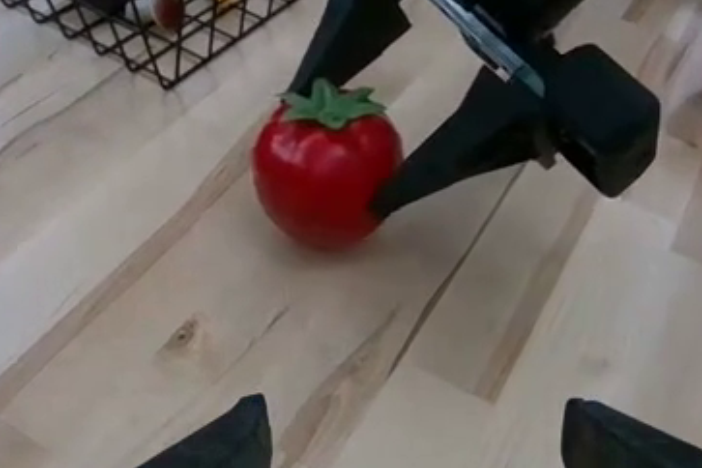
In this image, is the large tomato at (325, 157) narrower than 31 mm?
No

